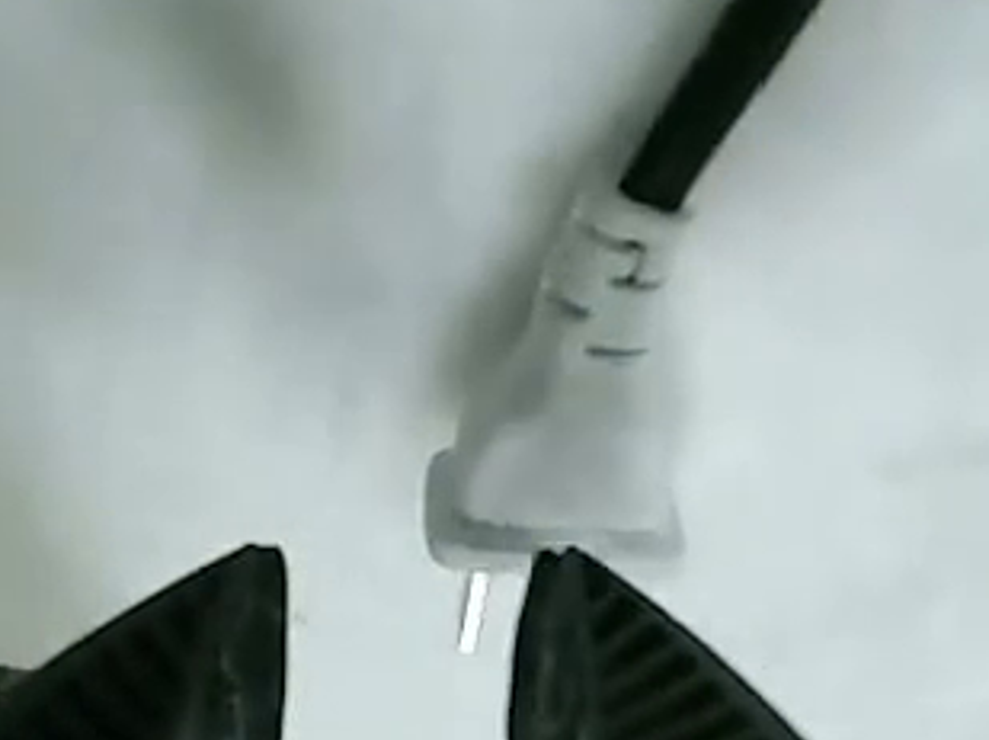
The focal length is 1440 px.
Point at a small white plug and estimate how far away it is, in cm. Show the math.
Location: (568, 437)
Edges: (463, 419), (678, 424)
Size in pixels = √((678 − 463)² + (424 − 419)²) = 215 px
Physical size ≈ 2.0 cm
Distance from the camera = focal length × physical size ÷ size in pixels = 1440 × 2.0 ÷ 215 = 13.4 cm
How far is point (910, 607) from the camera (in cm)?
14.8
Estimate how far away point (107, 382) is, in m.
0.15
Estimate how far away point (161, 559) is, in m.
0.18
